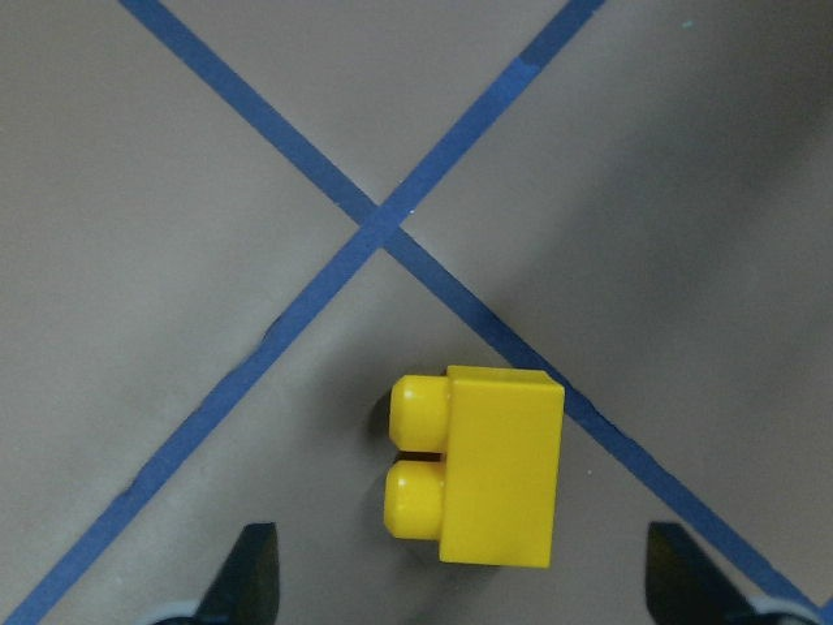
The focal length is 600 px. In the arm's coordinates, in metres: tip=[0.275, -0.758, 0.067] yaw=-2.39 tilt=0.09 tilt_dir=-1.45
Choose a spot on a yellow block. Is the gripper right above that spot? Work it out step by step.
Yellow block: at (484, 500)
Going straight down, the gripper lands at: (454, 492)
Error right in the image ≈ 0.010 m
Error up in the image ≈ -0.002 m
Image right, in the arm's axes = (cos(yaw), sin(yaw)) = (cos(-2.39), sin(-2.39)) = (-0.731, -0.683)
Image up, in the arm's axes = (-sin(yaw), cos(yaw)) = (0.683, -0.731)
Move = error right × image right + error up × image up = 0.010 × (-0.731, -0.683) + (-0.002) × (0.683, -0.731) = (-0.009, -0.005) m
Target = tip + move = (0.275, -0.758) + (-0.009, -0.005) = (0.266, -0.763) m
Distance to move = √((-0.009)² + (-0.005)²) = 0.010 m
Lined up (within 0.02 m)? 0.010 < 0.02, so yes
